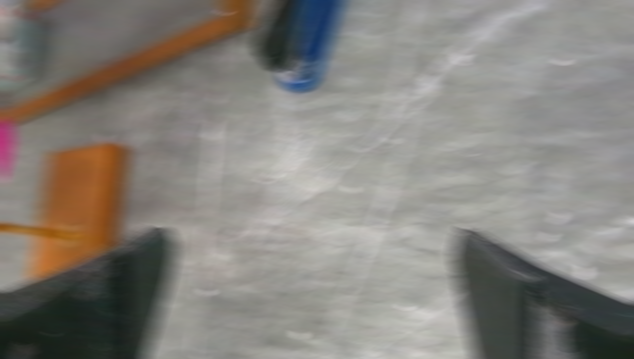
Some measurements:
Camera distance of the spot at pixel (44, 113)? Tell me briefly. Close to 0.688 m.
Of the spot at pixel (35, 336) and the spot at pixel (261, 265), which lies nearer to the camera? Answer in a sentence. I'd say the spot at pixel (35, 336).
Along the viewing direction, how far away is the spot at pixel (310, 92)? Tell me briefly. 0.466 m, roughly.
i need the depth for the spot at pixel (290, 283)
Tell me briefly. Around 0.433 m.
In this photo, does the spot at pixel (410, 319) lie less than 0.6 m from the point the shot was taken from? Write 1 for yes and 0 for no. 1
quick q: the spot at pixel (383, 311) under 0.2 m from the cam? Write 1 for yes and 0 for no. 0
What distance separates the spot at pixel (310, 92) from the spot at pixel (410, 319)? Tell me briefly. ~0.224 m
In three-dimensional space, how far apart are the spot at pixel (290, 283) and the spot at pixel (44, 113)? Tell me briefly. Estimated: 0.472 m.
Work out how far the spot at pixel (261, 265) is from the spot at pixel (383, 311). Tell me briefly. Straight line: 0.125 m.
